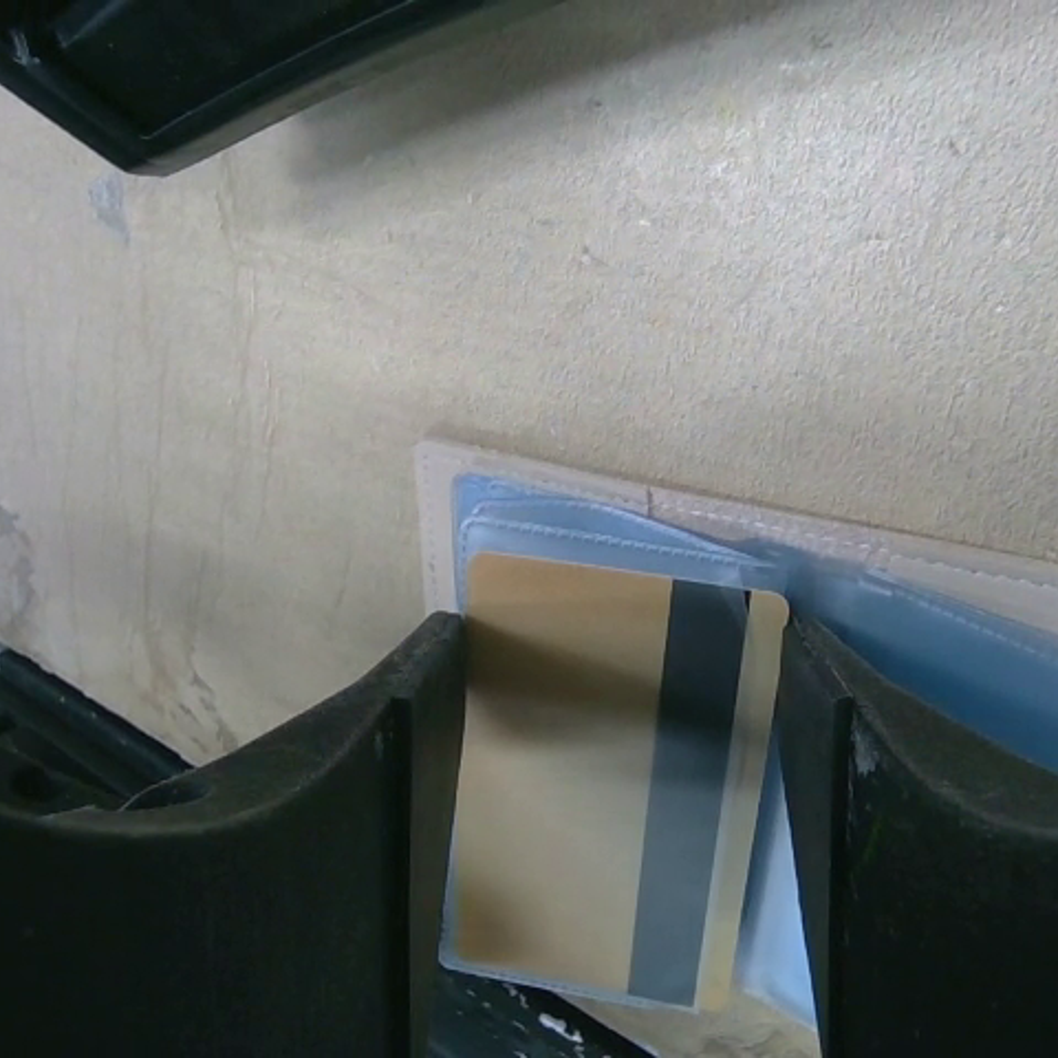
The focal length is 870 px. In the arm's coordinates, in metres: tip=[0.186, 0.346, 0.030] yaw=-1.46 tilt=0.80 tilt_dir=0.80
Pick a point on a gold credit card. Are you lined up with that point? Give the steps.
Gold credit card: pixel (576, 774)
Going straight down, the gripper lands at: (625, 632)
Offset right in the picture: about -0.005 m
Offset up in the picture: about -0.026 m
Picture right, in the arm's axes = (cos(yaw), sin(yaw)) = (cos(-1.46), sin(-1.46)) = (0.111, -0.994)
Picture up, in the arm's axes = (-sin(yaw), cos(yaw)) = (0.994, 0.111)
Move = offset right * picture right + offset up * picture up = -0.005 * (0.111, -0.994) + (-0.026) * (0.994, 0.111) = (-0.026, 0.002) m
Goal = tip + move = (0.186, 0.346) + (-0.026, 0.002) = (0.160, 0.348) m
Length of the move = sqrt((-0.026)^2 + 0.002^2) = 0.026 m
Lined up (within 0.02 m)? 0.026 >= 0.02, so no
